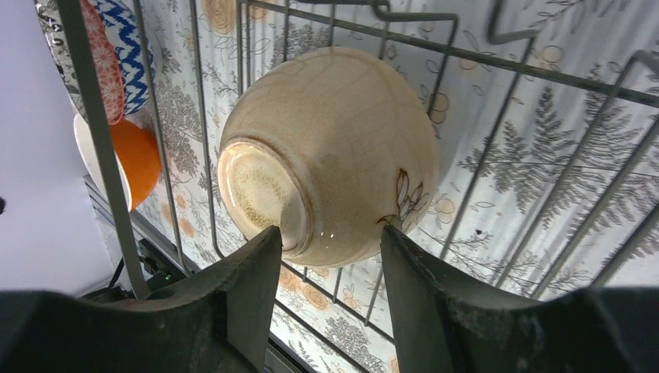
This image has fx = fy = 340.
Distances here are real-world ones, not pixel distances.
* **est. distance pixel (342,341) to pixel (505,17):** 286mm.
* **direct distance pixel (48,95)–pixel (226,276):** 651mm.
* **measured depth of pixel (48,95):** 540mm.
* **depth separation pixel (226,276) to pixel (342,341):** 229mm.
